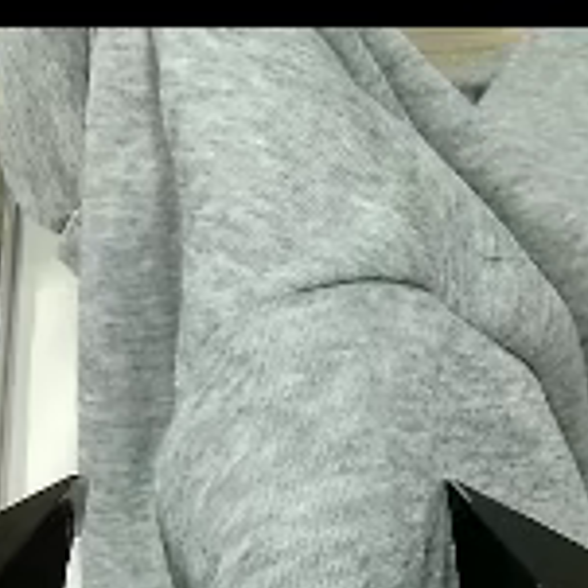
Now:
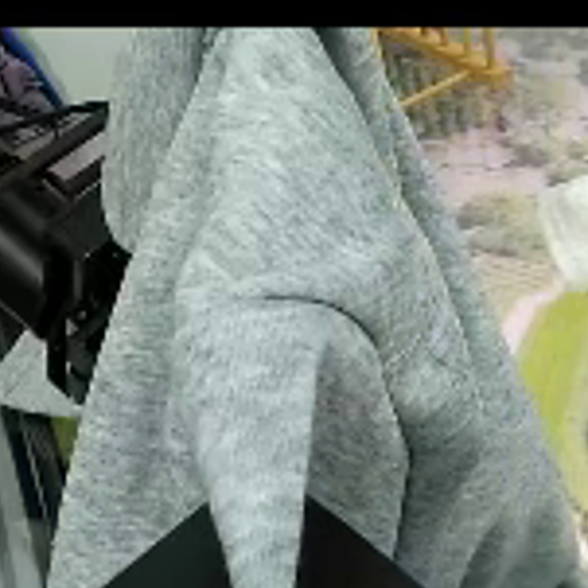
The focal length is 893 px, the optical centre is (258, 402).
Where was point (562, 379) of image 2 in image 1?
out of view
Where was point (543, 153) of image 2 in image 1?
out of view
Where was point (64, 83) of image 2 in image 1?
out of view
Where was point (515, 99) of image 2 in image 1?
out of view
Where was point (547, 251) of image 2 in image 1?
out of view
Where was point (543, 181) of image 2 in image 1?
out of view
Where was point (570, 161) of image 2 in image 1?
out of view
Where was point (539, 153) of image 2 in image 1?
out of view
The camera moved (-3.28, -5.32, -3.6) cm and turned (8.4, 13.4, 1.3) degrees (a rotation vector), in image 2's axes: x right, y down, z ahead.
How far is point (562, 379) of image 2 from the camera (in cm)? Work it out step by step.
Same point in image 1: out of view, so can't triangulate
Depth: about 52.4 cm
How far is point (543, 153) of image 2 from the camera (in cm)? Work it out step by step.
Same point in image 1: out of view, so can't triangulate
Depth: about 70.9 cm
